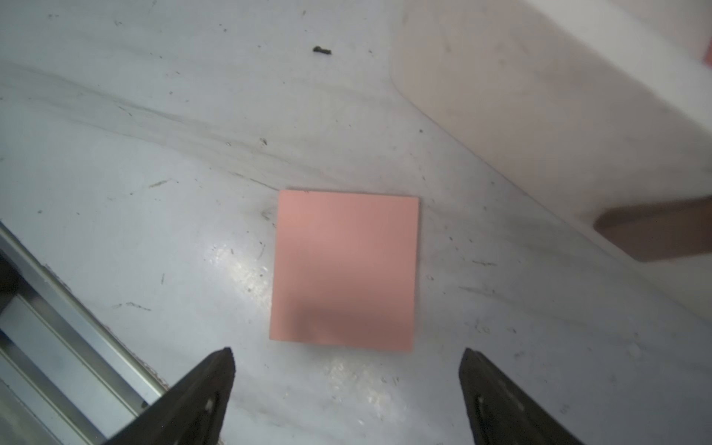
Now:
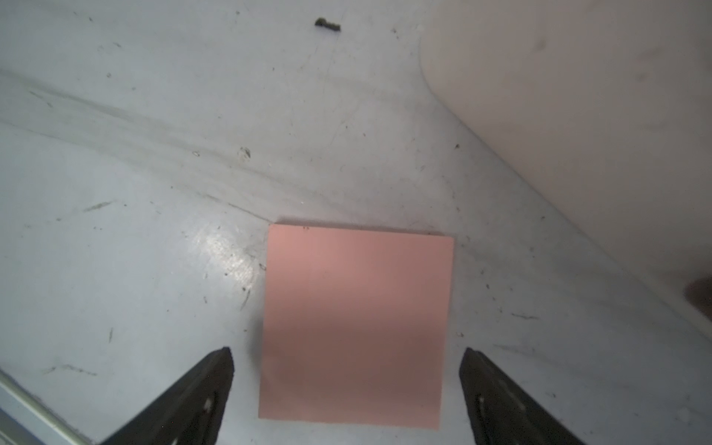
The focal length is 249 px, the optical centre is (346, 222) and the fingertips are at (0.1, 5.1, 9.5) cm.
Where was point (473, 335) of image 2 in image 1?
[441, 279]
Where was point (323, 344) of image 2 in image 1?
[320, 283]
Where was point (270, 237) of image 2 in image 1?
[280, 200]
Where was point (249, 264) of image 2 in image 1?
[264, 224]
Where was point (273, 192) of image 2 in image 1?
[283, 169]
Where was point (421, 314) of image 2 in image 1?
[396, 260]
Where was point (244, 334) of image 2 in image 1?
[261, 278]
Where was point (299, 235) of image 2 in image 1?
[301, 197]
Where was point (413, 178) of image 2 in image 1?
[388, 155]
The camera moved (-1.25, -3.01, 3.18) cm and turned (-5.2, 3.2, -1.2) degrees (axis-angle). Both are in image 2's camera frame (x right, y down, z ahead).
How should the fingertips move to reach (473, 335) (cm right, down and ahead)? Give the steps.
Same point in image 1: (441, 279)
Lens distortion: small
With the camera's turn undone = (441, 279) rotated by (5.2, -3.2, 1.2) degrees = (423, 257)
Parallax in y = 257 - 335 = -78 px
Pixels from centre = 257 - 222 = 35 px
Depth = (focal length · move down - pixels from centre · move ahead) / parallax = (249 · (-3.01) - 35 · 3.18) / (-78) = (-749.49 - 111.3) / (-78) = -860.79 / (-78) = 11.0 cm
Right of the camera ≈ 5.6 cm
Down from the camera ≈ 4.7 cm
From the fingertips = (right, down, depth) - fingertips = (5.6, 4.7, 11.0) - (0.1, 5.1, 9.5) = (5.5, -0.4, 1.5) cm
Is that point where the fingertips would close? no
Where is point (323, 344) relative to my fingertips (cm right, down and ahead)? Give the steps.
Same point in image 1: (320, 283)
Lens distortion: small
With the camera's turn undone = (320, 283) rotated by (5.2, -3.2, 1.2) degrees = (305, 259)
Parallax in y = 259 - 344 = -85 px
Pixels from centre = 259 - 222 = 37 px
Depth = (focal length · move down - pixels from centre · move ahead) / parallax = (249 · (-3.01) - 37 · 3.18) / (-85) = (-749.49 - 117.66) / (-85) = -867.15 / (-85) = 10.2 cm
Right of the camera ≈ -0.9 cm
Down from the camera ≈ 4.7 cm
From the fingertips = (right, down, depth) - fingertips = (-0.9, 4.7, 10.2) - (0.1, 5.1, 9.5) = (-1.0, -0.4, 0.7) cm
Is that point where the fingertips would close? maybe
